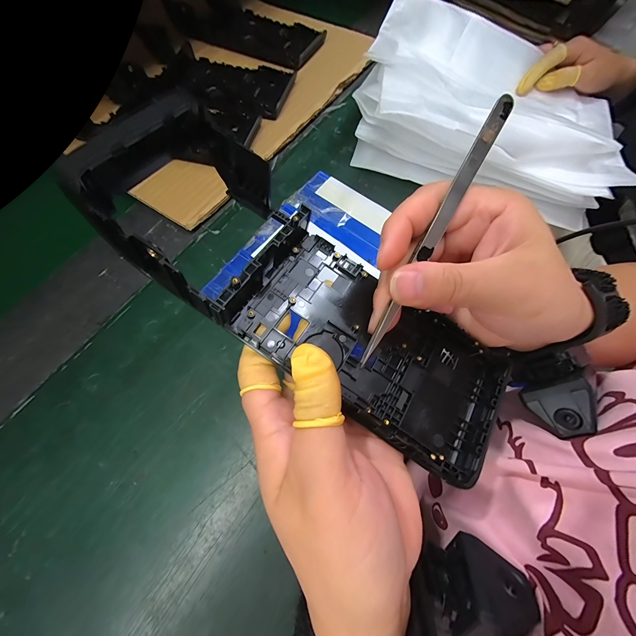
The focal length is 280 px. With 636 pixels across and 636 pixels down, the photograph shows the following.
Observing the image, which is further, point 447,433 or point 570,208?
point 570,208

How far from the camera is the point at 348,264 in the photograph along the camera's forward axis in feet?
0.548

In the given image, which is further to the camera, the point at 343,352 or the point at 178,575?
the point at 178,575

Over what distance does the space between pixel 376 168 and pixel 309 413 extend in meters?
0.296

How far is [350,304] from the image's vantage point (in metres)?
0.157

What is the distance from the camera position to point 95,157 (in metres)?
0.107

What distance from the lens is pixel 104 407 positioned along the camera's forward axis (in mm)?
219

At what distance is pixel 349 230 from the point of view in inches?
10.90

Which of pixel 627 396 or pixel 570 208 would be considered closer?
pixel 627 396

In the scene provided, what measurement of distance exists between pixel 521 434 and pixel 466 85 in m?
0.383

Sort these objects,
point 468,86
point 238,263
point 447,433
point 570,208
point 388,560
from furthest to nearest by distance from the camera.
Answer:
point 468,86, point 570,208, point 238,263, point 447,433, point 388,560

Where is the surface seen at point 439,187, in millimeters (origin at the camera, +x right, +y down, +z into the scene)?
(55, -60, 127)

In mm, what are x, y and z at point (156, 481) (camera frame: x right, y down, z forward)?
(-119, 121, 205)

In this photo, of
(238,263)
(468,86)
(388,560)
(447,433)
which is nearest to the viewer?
(388,560)

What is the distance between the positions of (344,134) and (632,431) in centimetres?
35.9

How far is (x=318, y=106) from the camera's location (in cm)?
33.4

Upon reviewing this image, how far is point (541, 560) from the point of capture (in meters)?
0.130

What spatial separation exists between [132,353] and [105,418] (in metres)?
0.052

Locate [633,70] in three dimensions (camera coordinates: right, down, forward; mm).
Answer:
(406, -318, 357)

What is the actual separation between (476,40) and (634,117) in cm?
27.8

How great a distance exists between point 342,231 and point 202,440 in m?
0.221

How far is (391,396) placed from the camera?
0.141 metres

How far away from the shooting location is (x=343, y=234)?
0.275m
